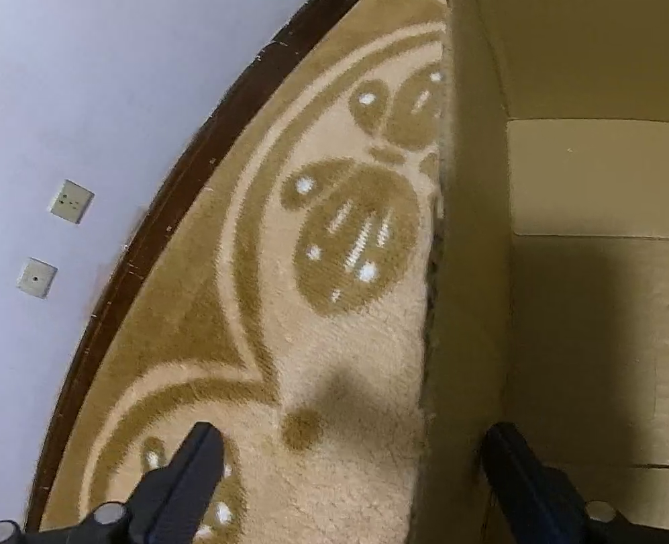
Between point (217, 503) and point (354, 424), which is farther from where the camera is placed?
point (217, 503)

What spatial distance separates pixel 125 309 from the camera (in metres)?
1.001

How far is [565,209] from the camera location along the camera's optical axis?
0.164 meters

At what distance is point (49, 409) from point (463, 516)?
123.4 cm

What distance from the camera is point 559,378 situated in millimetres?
144

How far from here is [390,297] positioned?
201 mm

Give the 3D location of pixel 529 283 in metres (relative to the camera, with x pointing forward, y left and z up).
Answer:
(0.162, -0.082, -0.003)

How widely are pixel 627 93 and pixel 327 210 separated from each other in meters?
0.178

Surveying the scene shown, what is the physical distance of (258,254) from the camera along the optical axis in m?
0.260

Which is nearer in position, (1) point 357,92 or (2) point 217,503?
(2) point 217,503

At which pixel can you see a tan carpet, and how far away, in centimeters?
[253,364], 23.0 centimeters

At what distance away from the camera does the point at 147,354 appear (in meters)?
0.282

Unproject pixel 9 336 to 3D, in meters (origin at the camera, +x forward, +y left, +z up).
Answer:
(0.801, 0.827, -0.132)

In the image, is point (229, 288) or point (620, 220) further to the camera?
point (229, 288)

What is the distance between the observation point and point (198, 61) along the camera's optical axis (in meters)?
0.891

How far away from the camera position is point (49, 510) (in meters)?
0.297

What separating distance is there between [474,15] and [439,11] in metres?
0.191

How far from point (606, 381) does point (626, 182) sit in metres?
0.092
